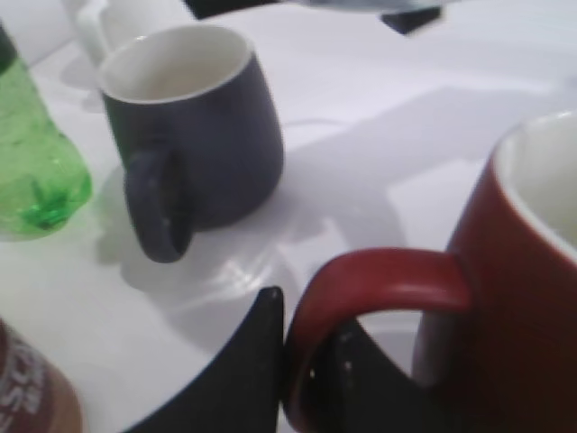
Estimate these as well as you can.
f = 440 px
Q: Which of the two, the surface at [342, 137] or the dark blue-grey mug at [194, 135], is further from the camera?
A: surface at [342, 137]
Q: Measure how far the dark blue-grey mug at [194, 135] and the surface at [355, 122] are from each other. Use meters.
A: 0.135
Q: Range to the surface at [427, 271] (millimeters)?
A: 82
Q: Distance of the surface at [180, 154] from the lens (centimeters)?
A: 20.1
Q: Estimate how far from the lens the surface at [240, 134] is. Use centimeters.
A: 21.1
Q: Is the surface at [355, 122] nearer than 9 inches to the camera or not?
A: no
